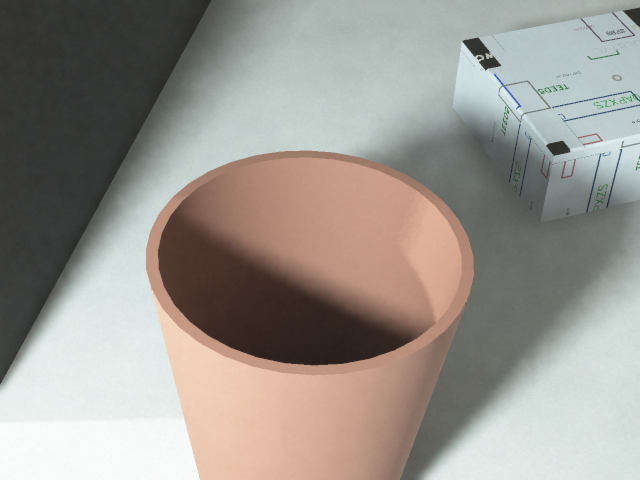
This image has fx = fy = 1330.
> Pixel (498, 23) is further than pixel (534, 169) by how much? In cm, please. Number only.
10.2
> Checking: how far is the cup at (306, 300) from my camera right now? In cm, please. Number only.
38.5
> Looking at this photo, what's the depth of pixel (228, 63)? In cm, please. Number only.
54.2
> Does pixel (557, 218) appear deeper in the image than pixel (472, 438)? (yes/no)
Yes
